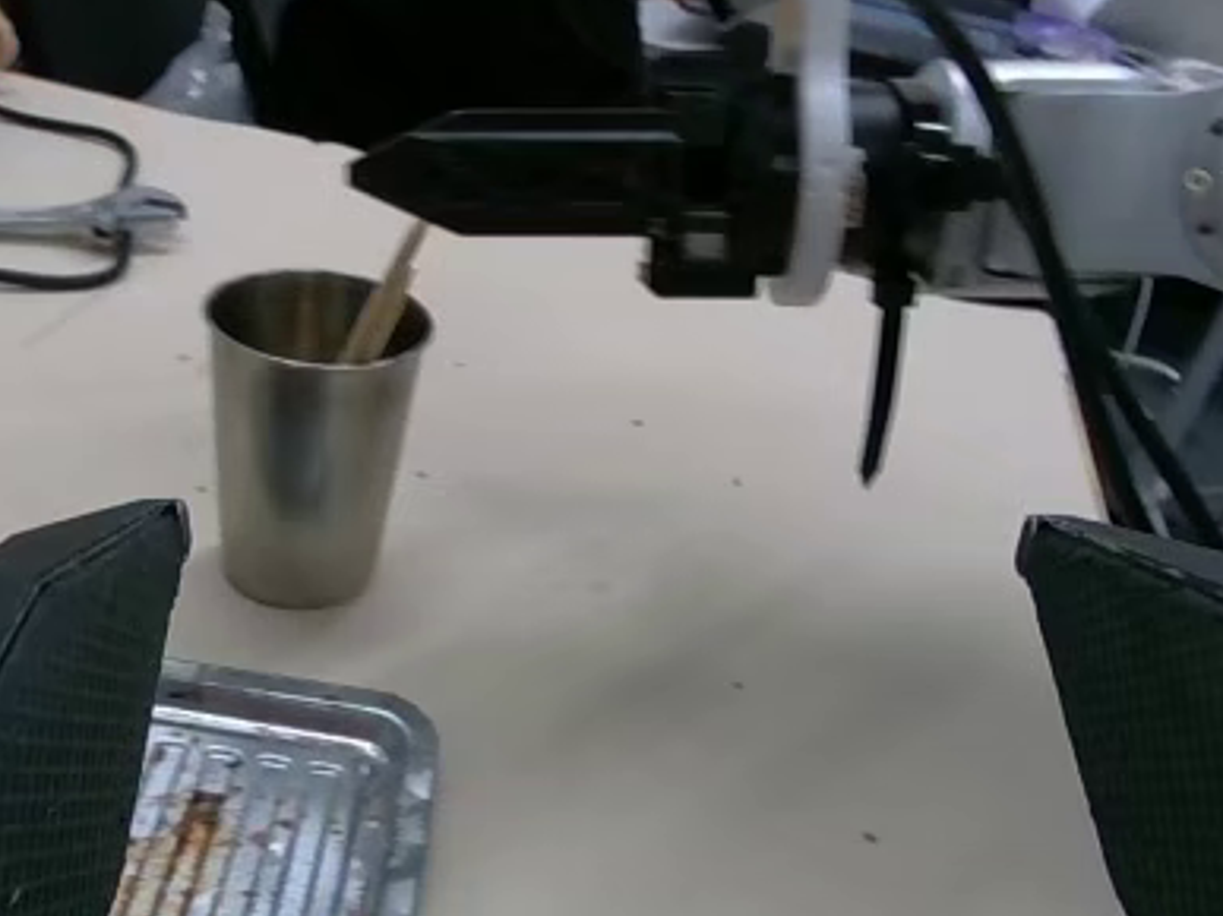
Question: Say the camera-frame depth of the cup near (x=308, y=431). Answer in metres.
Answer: 0.321 m.

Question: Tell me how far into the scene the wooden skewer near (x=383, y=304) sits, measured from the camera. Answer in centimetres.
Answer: 33.8 cm.

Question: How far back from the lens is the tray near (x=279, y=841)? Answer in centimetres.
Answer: 28.0 cm.

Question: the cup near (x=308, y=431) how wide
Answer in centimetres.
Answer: 5.0 cm.

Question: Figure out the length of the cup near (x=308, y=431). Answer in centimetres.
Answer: 9.5 cm.

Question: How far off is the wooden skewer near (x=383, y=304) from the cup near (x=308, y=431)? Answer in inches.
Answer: 1.7 in.

